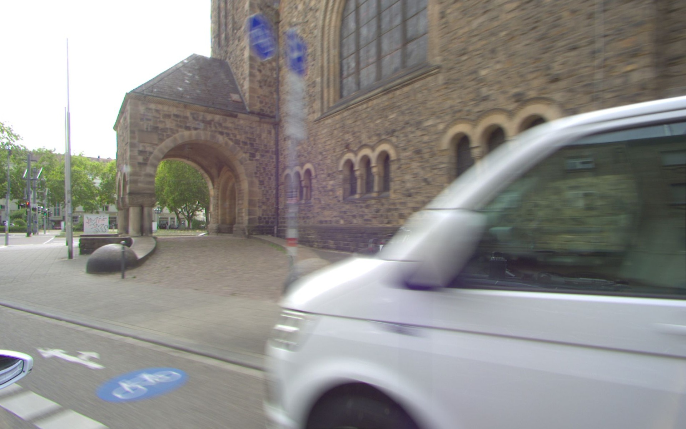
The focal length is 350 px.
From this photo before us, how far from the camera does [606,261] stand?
98.2 inches

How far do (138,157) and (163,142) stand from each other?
128 cm

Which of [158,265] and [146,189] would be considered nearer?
[158,265]

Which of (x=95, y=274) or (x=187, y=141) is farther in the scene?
(x=187, y=141)

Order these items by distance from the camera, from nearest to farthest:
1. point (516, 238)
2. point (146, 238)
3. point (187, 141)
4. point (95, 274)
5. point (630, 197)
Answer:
1. point (516, 238)
2. point (630, 197)
3. point (95, 274)
4. point (146, 238)
5. point (187, 141)

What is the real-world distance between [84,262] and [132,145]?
592cm

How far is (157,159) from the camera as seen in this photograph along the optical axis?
631 inches

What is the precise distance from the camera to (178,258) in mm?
11759

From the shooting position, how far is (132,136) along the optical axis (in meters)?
15.4

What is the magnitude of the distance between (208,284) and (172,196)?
60.9 m

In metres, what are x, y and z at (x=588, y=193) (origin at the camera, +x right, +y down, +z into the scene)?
(0.89, -0.10, 1.27)

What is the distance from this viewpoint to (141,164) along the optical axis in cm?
1563

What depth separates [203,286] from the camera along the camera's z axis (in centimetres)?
799

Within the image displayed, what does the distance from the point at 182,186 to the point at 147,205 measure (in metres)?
52.1

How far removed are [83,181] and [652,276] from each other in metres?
95.9

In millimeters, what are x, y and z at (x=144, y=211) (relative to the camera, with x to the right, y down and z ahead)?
(-9172, -440, 16138)

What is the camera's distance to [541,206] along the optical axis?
1.29m

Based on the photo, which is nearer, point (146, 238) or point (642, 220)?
point (642, 220)

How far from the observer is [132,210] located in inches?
614

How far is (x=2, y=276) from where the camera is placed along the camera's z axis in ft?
29.8

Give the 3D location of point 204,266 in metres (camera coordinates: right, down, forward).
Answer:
(-4.11, 1.31, 10.42)

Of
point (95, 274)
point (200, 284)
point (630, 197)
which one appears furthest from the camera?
point (95, 274)

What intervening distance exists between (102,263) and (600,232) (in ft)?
37.7
